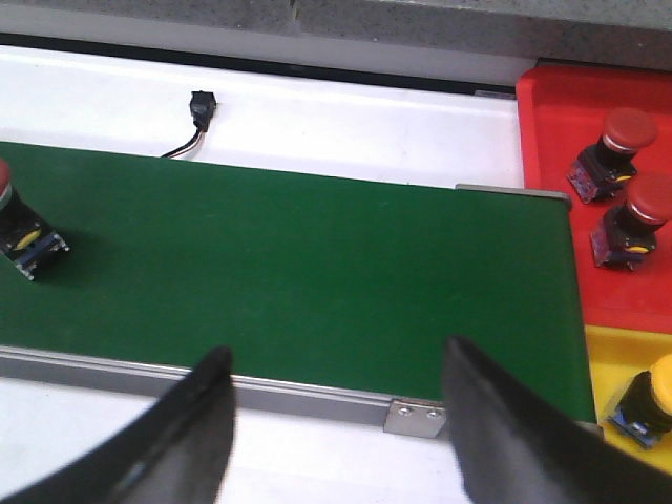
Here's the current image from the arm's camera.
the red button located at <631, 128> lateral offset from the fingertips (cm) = 20.8 right
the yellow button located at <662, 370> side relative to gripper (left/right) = right
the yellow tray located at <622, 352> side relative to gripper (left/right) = right
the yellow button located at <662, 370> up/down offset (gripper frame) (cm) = 9.6 down
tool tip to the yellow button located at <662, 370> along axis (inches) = 5.7
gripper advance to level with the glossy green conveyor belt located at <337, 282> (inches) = 7.5
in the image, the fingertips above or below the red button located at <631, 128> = below
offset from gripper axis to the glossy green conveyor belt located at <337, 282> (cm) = 0.2 left; 6.6 down
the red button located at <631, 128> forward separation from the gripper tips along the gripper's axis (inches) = 11.1
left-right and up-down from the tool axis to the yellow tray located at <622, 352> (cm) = 19.0 right; 12.3 down
